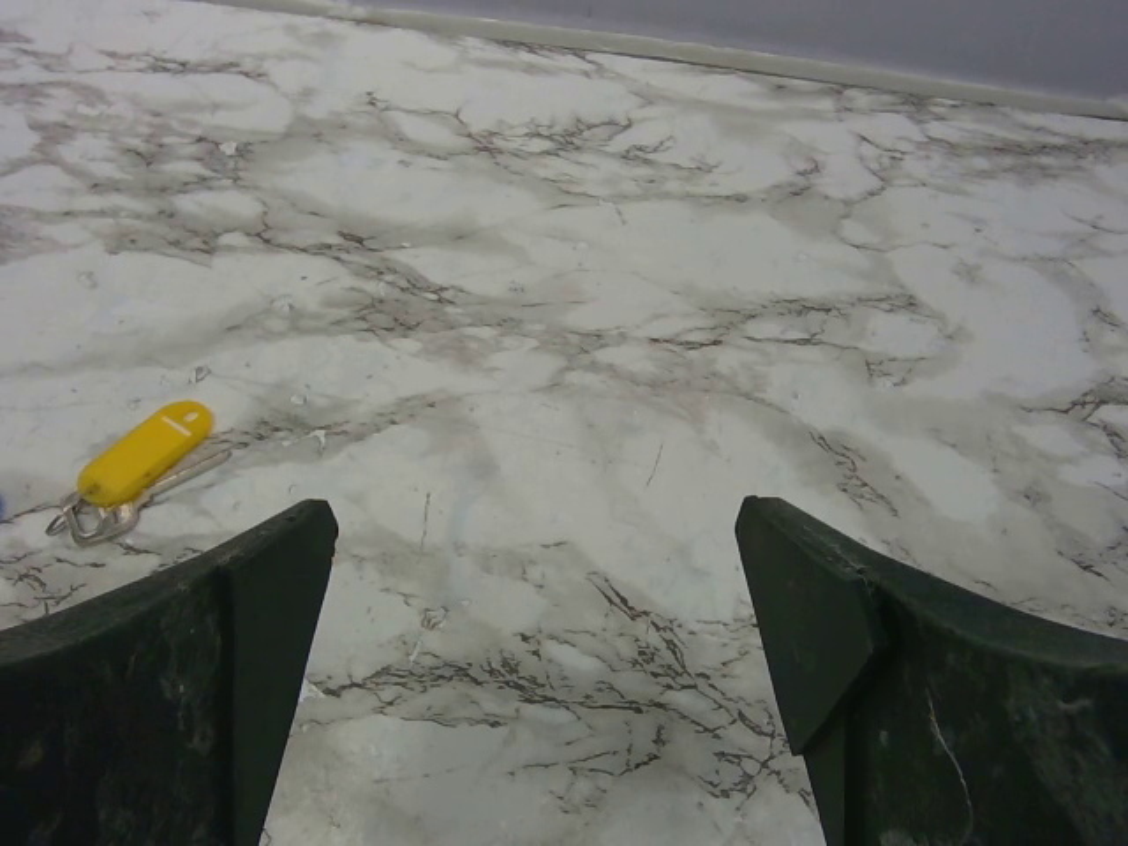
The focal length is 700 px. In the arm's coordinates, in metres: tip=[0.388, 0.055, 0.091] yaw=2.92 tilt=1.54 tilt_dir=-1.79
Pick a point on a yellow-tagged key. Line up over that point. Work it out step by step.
Yellow-tagged key: pixel (150, 450)
Going straight down, the gripper lands at: (531, 643)
Error right in the image: about -0.134 m
Error up in the image: about 0.064 m
Image right, in the arm's axes = (cos(yaw), sin(yaw)) = (cos(2.92), sin(2.92)) = (-0.976, 0.220)
Image up, in the arm's axes = (-sin(yaw), cos(yaw)) = (-0.220, -0.976)
Move = error right * image right + error up * image up = -0.134 * (-0.976, 0.220) + 0.064 * (-0.220, -0.976) = (0.117, -0.092) m
Target = tip + move = (0.388, 0.055) + (0.117, -0.092) = (0.505, -0.037) m
Distance to move = sqrt(0.117^2 + (-0.092)^2) = 0.149 m
Lined up to begin with (within 0.02 m)? 0.149 >= 0.02, so no
